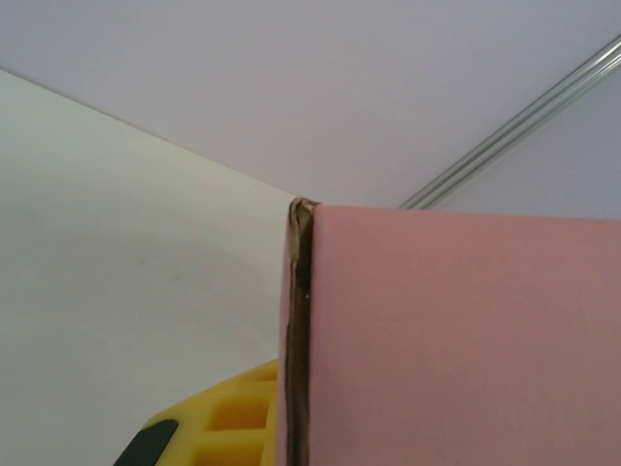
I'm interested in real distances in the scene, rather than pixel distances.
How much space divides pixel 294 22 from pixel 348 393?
50.6cm

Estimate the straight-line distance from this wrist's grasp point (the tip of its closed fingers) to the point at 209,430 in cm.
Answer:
3.7

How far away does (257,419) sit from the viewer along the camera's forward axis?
0.239 feet

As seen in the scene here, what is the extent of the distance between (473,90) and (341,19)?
0.300 metres

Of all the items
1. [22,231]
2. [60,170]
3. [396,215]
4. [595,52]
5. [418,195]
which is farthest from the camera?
[418,195]

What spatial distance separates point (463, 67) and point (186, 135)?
0.447m

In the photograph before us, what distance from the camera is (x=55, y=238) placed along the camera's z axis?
1.112 ft

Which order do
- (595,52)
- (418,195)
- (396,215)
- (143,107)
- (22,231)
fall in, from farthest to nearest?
(418,195)
(595,52)
(143,107)
(22,231)
(396,215)

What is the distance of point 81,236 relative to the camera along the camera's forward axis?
359 millimetres

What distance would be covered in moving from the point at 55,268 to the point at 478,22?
24.22 inches

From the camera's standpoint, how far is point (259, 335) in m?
0.441

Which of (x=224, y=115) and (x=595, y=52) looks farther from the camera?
(x=595, y=52)

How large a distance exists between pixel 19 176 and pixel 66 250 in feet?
0.287

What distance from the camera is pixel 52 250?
33.0cm

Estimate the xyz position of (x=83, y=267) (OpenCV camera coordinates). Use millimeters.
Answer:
(-202, 31, 341)

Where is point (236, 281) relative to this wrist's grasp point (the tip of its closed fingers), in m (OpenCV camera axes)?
(-0.090, 0.025, 0.378)

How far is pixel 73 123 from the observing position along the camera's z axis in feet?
1.451

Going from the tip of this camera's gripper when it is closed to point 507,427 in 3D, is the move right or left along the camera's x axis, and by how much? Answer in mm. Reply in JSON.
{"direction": "right", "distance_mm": 23}

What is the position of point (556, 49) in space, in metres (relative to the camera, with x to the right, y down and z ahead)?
(0.419, -0.309, 0.632)

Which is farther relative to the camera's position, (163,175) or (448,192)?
(448,192)

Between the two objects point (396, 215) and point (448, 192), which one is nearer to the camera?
point (396, 215)

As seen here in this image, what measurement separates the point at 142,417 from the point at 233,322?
0.472 ft

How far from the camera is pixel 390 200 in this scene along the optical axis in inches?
33.51

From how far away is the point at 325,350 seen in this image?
4.9cm

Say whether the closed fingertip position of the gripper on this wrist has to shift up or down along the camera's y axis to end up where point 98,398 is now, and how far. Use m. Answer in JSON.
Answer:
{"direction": "down", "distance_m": 0.090}

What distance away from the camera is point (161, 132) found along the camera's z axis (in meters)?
0.536

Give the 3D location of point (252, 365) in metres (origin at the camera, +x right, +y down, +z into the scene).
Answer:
(-0.058, 0.142, 0.407)
